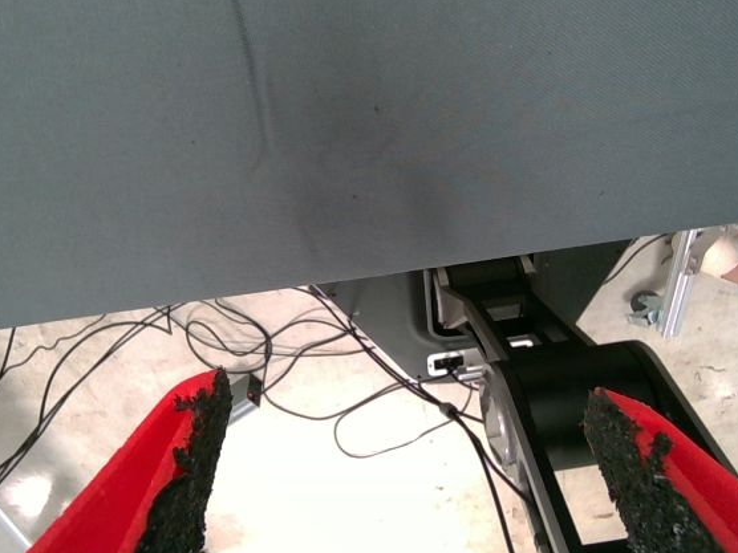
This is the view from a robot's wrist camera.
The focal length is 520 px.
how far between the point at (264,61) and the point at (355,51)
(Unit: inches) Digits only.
1.4

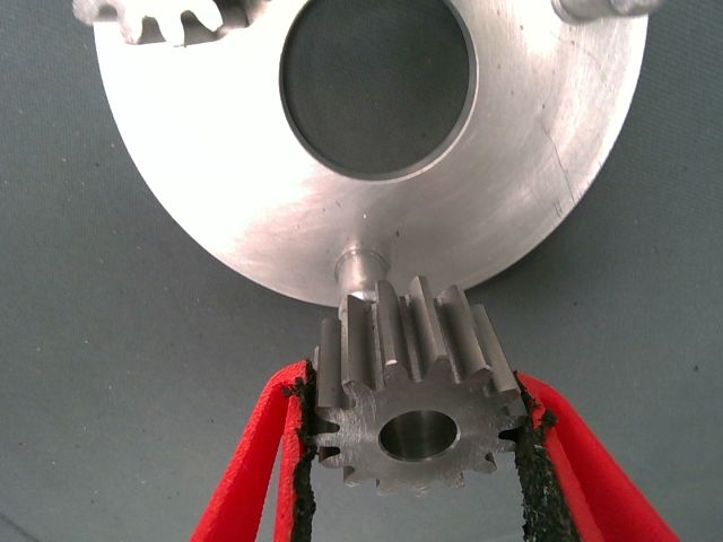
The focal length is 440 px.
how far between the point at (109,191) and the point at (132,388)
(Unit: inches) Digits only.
3.1

